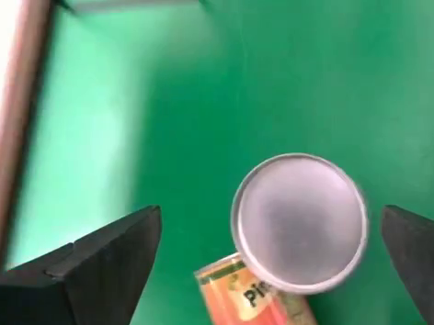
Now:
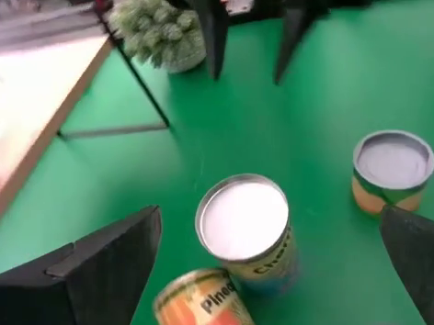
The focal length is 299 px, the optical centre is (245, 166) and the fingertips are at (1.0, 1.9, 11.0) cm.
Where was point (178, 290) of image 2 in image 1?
[223, 271]
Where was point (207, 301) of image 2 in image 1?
[250, 292]
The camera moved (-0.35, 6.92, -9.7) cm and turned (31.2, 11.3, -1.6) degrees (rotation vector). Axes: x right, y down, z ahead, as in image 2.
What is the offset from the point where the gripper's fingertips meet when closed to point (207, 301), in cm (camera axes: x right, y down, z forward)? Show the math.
Match in image 1: (250, 292)
Lens distortion: small
With the camera's turn undone = (250, 292) rotated by (-31.2, -11.3, 1.6) degrees = (165, 586)
Shift in y = 586 − 301 = 285 px
Pixels from centre = 586 − 166 = 420 px
Depth = (focal length × move down − pixels from centre × move ahead) ÷ shift = (299 × 6.92 − 420 × (-9.7)) ÷ 285 = (2069.08 − (-4074)) ÷ 285 = 6143.08 ÷ 285 = 21.6 cm
Right of the camera = (x − centre x) × depth ÷ focal length = (207 − 245) × 21.6 ÷ 299 = -2.7 cm
Down from the camera = (y − centre y) × depth ÷ focal length = (301 − 166) × 21.6 ÷ 299 = 9.8 cm
Offset = (right, down, depth) − fingertips = (-2.7, 9.8, 21.6) − (1.0, 1.9, 11.0) = (-3.7, 7.9, 10.6) cm
Is that point where the fingertips would close? no
